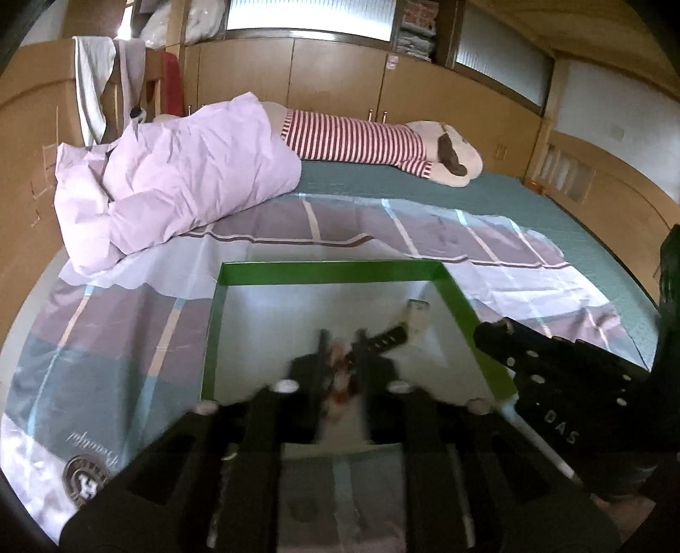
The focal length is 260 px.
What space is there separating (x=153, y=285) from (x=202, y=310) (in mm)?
101

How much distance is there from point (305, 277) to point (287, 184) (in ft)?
1.071

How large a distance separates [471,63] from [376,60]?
0.525 metres

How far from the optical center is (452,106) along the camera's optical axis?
984 millimetres

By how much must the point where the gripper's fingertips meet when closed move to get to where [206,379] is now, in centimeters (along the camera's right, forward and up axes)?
(-10.9, 4.9, -5.4)

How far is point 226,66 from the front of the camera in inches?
28.60

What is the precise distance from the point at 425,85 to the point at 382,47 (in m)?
0.258

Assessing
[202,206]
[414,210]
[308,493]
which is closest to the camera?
[308,493]

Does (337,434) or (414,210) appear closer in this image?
(337,434)

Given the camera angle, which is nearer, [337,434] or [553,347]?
[553,347]

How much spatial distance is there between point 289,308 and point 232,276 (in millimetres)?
81

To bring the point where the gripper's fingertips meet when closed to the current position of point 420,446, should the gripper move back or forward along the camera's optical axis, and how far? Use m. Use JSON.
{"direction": "back", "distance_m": 0.077}

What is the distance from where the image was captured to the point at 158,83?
1.850 ft

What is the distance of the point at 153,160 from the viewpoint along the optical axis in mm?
365

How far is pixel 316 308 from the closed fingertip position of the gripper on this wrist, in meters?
0.194

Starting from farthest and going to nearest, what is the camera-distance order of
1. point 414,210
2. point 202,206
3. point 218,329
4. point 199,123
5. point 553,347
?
point 414,210, point 199,123, point 202,206, point 218,329, point 553,347

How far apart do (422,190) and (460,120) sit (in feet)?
2.153

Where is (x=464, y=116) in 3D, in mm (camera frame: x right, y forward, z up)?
(613, 1019, 757)

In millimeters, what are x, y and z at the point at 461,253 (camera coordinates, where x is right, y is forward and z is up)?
(245, 488, 33)

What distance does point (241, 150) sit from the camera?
469 millimetres

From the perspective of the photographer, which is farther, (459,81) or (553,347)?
(459,81)

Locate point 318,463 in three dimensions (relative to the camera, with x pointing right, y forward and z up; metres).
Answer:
(-0.019, 0.189, -0.174)

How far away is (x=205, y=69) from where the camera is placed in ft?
2.320

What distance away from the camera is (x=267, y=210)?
0.520m

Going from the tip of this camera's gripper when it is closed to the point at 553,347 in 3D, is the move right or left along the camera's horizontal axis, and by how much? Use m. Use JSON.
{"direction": "right", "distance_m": 0.134}

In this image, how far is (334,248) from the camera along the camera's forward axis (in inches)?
17.67

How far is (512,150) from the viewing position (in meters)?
1.160
